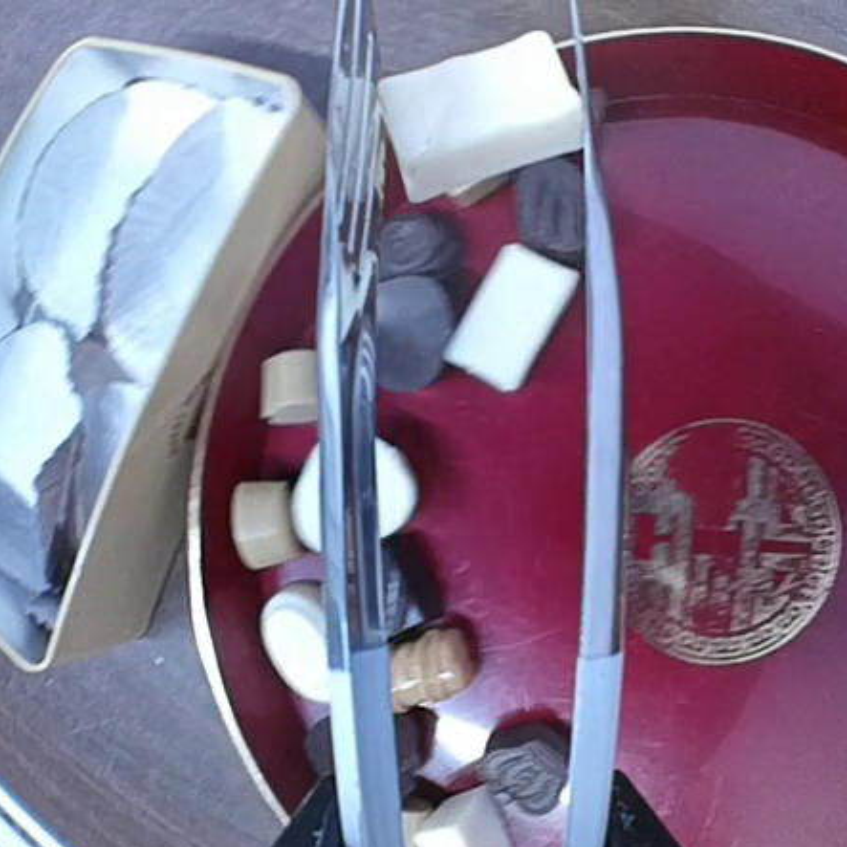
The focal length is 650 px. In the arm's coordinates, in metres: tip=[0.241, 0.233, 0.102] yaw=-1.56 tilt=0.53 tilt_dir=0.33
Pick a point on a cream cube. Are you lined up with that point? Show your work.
Cream cube: pixel (478, 113)
Where the gripper would land: (530, 668)
Error right in the picture: about 0.003 m
Error up in the picture: about 0.114 m
Picture right, in the arm's axes = (cos(yaw), sin(yaw)) = (cos(-1.56), sin(-1.56)) = (0.011, -1.000)
Picture up, in the arm's axes = (-sin(yaw), cos(yaw)) = (1.000, 0.011)
Move = error right * picture right + error up * picture up = 0.003 * (0.011, -1.000) + 0.114 * (1.000, 0.011) = (0.114, -0.002) m
Target = tip + move = (0.241, 0.233) + (0.114, -0.002) = (0.355, 0.231) m
Distance to move = sqrt(0.114^2 + (-0.002)^2) = 0.114 m
Lined up (within 0.02 m)? 0.114 >= 0.02, so no
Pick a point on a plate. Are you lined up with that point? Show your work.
Plate: pixel (800, 287)
Where the gripper would land: (530, 668)
Error right in the picture: about 0.084 m
Error up in the picture: about 0.108 m
Picture right, in the arm's axes = (cos(yaw), sin(yaw)) = (cos(-1.56), sin(-1.56)) = (0.011, -1.000)
Picture up, in the arm's axes = (-sin(yaw), cos(yaw)) = (1.000, 0.011)
Move = error right * picture right + error up * picture up = 0.084 * (0.011, -1.000) + 0.108 * (1.000, 0.011) = (0.109, -0.083) m
Target = tip + move = (0.241, 0.233) + (0.109, -0.083) = (0.350, 0.150) m
Distance to move = sqrt(0.109^2 + (-0.083)^2) = 0.137 m
Lined up (within 0.02 m)? 0.137 >= 0.02, so no
